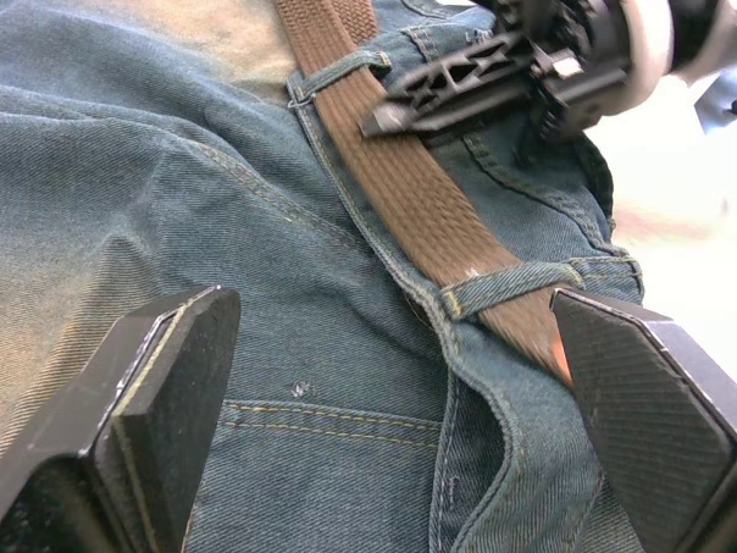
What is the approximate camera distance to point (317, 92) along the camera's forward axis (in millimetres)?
245

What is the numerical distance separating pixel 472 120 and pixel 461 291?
3.23 inches

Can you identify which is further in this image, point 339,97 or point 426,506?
point 339,97

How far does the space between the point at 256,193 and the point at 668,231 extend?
23.1cm

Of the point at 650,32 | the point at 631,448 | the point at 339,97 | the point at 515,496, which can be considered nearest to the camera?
the point at 631,448

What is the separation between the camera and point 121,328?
0.070m

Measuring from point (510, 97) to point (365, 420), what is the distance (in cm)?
14.0

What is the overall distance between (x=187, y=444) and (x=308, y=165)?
0.570 feet

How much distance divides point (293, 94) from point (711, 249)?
251 mm

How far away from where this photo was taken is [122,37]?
272 millimetres

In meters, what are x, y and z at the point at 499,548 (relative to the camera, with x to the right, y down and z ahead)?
(0.037, 0.078, 0.135)

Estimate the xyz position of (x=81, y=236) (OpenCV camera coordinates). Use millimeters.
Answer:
(-119, -17, 198)

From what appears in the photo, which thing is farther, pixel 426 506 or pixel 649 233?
pixel 649 233

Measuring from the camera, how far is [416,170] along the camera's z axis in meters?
0.206

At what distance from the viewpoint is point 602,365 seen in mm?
83

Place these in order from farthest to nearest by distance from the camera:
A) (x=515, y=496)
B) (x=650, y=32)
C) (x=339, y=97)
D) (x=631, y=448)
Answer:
(x=339, y=97)
(x=650, y=32)
(x=515, y=496)
(x=631, y=448)

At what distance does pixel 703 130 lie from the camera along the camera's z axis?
344mm

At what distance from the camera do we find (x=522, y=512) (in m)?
0.135

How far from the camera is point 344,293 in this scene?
18.9 centimetres

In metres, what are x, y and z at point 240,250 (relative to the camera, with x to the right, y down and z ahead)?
(-0.052, -0.011, 0.198)

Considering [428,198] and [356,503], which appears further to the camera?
[428,198]

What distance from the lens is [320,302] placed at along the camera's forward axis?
18.9 centimetres

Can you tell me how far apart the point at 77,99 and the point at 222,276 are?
13.0 centimetres
